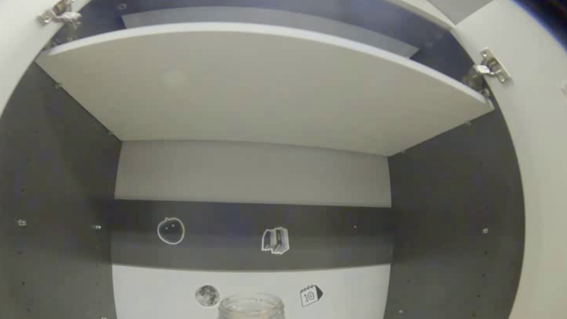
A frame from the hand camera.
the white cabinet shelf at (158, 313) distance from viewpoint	28.5 cm
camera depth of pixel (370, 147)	44.4 cm
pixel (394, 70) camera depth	22.3 cm
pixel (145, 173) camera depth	36.2 cm
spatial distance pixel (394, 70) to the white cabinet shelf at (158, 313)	49.4 cm
